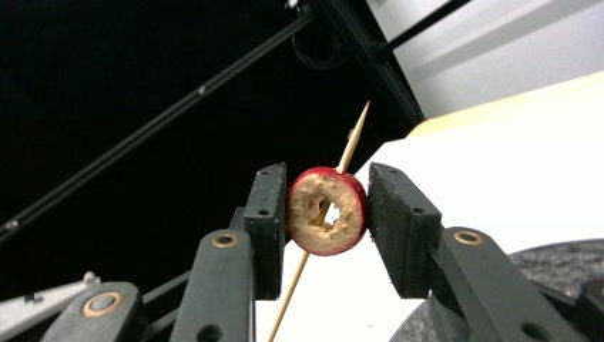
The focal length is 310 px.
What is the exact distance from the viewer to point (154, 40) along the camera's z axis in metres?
1.171

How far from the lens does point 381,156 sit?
558 millimetres

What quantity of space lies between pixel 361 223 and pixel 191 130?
3.940ft

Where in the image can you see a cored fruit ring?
(326, 211)

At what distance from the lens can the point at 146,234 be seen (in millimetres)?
1119

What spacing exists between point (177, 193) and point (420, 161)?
98.3 centimetres

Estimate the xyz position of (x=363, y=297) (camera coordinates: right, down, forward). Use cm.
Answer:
(5.7, 11.4, 28.0)

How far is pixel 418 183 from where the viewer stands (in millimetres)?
387

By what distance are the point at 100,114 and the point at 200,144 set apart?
35.3 cm

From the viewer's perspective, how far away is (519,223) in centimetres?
23.3

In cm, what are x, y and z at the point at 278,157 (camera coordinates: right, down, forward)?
(-10.1, -5.8, 137.0)

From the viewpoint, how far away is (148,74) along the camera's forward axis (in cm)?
115.8

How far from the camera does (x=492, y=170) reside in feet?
1.011

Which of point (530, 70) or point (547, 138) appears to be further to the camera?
point (530, 70)

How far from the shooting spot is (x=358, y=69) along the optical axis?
60.95 inches

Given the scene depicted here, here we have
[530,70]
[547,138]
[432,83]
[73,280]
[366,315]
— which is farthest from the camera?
[432,83]

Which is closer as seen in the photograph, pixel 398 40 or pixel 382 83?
pixel 398 40

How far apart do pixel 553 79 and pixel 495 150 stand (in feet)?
4.236
